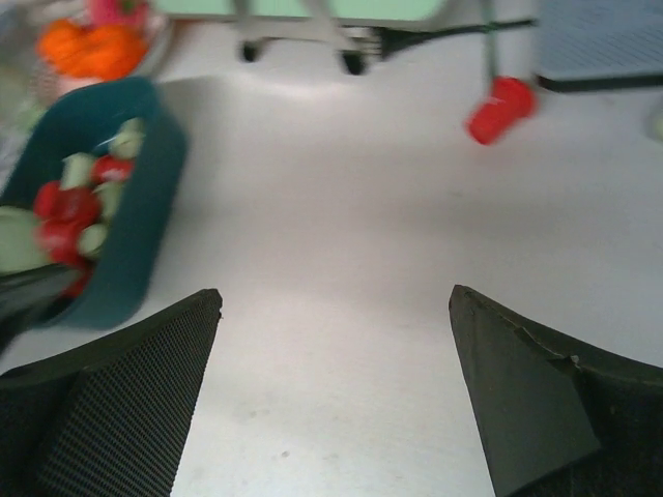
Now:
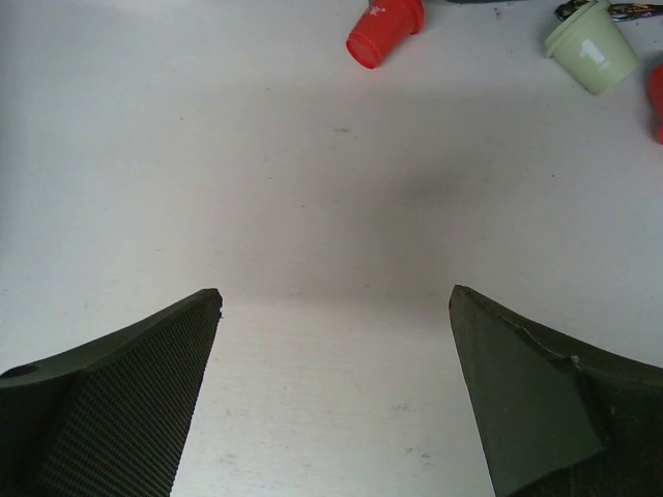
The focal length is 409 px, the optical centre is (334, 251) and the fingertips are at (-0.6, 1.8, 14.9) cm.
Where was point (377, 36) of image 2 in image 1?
[494, 120]
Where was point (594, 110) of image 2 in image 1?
out of view
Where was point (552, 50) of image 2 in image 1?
[655, 129]
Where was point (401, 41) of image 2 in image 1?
[512, 122]
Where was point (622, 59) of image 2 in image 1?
out of view
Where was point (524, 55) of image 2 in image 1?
[630, 135]
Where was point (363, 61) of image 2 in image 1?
[479, 139]
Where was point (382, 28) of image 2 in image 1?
[499, 115]
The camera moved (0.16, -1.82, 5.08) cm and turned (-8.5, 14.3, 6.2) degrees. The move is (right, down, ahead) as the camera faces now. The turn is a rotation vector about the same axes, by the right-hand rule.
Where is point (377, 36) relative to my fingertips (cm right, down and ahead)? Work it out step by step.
Match in image 1: (494, 120)
Lens distortion: small, but there's too little parallax to triangulate reliably
Depth by eye ≈ 23.5 cm
Right of the camera = (x - centre x) * depth / focal length = (377 - 334) * 23.5 / 409 = 2.5 cm
Down from the camera = (y - centre y) * depth / focal length = (36 - 251) * 23.5 / 409 = -12.4 cm
From the fingertips = (right, down, depth) - fingertips = (2.5, -12.4, 23.5) - (-0.6, 1.8, 14.9) = (3.1, -14.2, 8.6) cm
Would the fingertips close on that exact spot? no
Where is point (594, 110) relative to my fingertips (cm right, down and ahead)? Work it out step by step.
Match in image 1: out of view, so can't triangulate
Depth by eye ≈ 23.4 cm
Right of the camera ≈ 15.1 cm
Down from the camera ≈ -8.2 cm
From the fingertips = (right, down, depth) - fingertips = (15.1, -8.2, 23.4) - (-0.6, 1.8, 14.9) = (15.7, -10.0, 8.5) cm
Would the fingertips close on that exact spot? no
